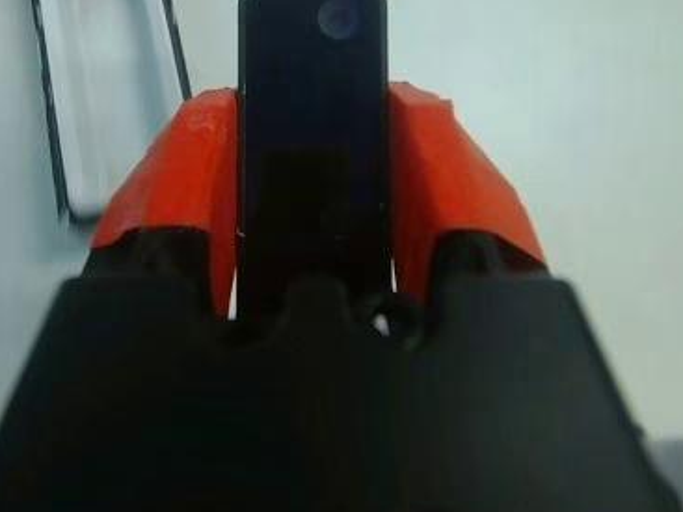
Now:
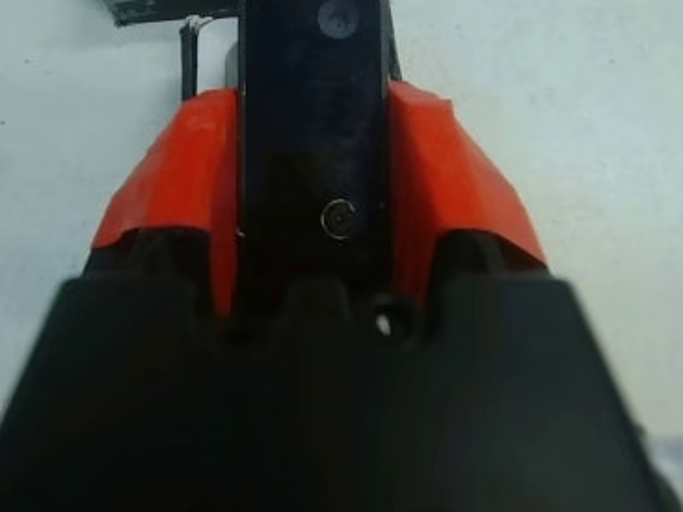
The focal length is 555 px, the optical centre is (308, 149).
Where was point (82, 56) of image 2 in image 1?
out of view
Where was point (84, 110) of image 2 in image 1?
out of view
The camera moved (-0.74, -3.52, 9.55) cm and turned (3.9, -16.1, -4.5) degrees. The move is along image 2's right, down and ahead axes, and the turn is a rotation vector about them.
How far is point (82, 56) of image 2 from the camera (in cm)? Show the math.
In image 1: out of view, so can't triangulate
Depth by eye ≈ 15.4 cm
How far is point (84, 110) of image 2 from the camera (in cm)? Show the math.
In image 1: out of view, so can't triangulate
Depth by eye ≈ 14.7 cm
